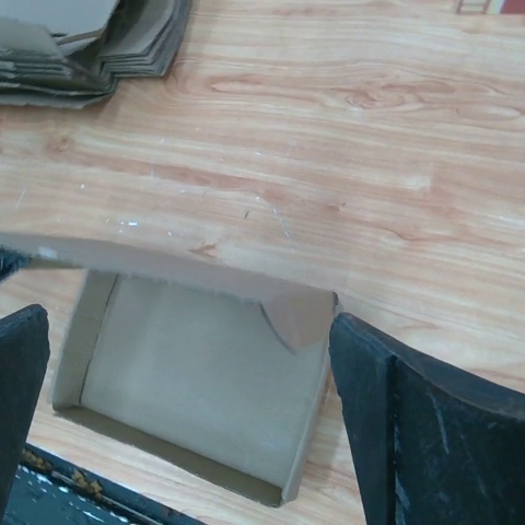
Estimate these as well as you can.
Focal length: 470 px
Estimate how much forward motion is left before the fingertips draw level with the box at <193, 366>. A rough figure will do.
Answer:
Approximately 10 cm.
